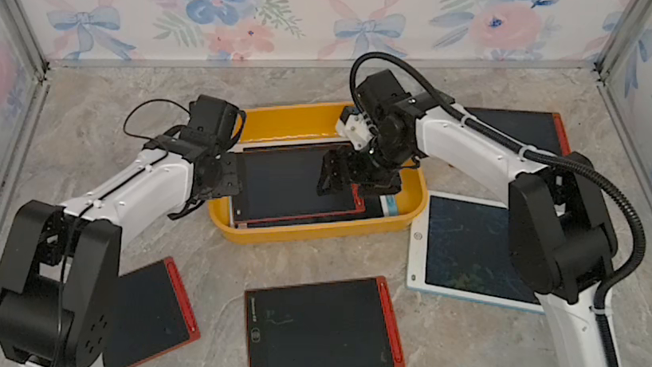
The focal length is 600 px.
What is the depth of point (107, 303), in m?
0.513
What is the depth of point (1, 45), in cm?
114.1
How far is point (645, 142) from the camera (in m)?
1.142
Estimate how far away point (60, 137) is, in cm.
111.5
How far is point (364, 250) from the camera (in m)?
0.967
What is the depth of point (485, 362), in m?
0.857
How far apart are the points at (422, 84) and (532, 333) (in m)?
0.427
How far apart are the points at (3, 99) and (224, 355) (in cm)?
66.4
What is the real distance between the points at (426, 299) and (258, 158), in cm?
37.6
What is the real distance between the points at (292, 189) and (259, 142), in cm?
12.5
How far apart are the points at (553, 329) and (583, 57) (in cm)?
80.0
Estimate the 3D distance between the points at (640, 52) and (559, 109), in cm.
19.9
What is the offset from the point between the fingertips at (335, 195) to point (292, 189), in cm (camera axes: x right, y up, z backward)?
-7.3, 0.7, -3.4
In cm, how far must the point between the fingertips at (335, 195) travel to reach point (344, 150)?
11.1
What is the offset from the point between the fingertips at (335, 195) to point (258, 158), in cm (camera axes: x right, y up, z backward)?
-13.4, 5.8, -8.5
